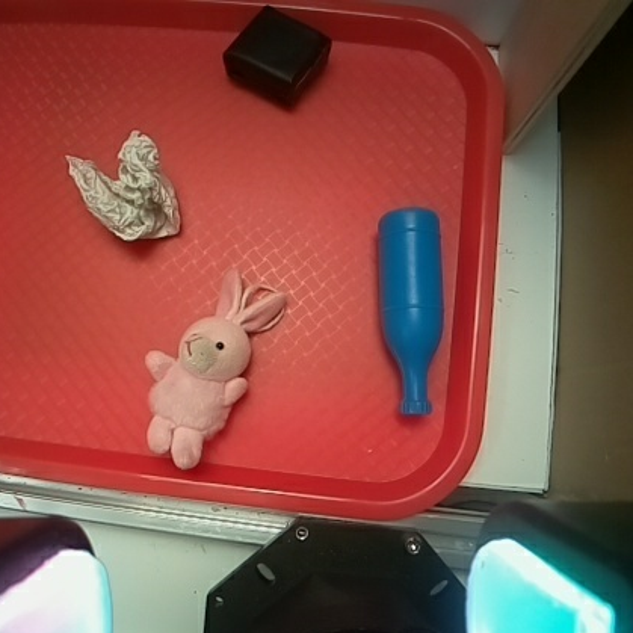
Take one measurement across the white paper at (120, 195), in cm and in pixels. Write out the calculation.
Real size ≈ 4.6 cm
Edges: (88, 208), (167, 178)
Apparent size = √((167 - 88)² + (208 - 178)²) = 85 px
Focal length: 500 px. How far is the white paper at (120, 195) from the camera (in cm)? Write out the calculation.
Depth = focal length × real size / apparent size = 500 × 4.6 / 85 = 27.1 cm
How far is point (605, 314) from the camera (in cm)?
24.6
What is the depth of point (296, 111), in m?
0.302
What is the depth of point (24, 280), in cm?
29.8
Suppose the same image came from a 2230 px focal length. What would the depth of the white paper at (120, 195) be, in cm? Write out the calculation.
Depth = focal length × real size / apparent size = 2230 × 4.6 / 85 = 120.7 cm
